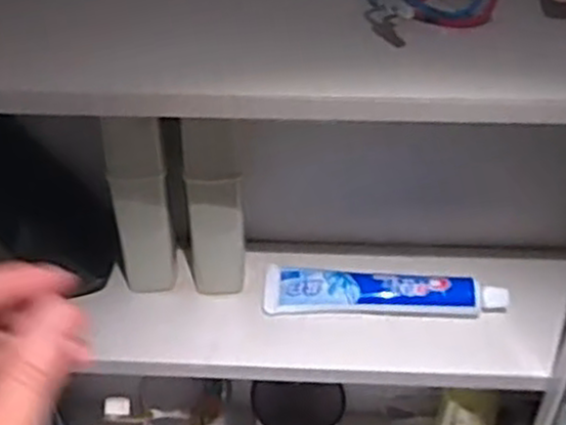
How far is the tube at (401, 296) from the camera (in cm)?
58.1
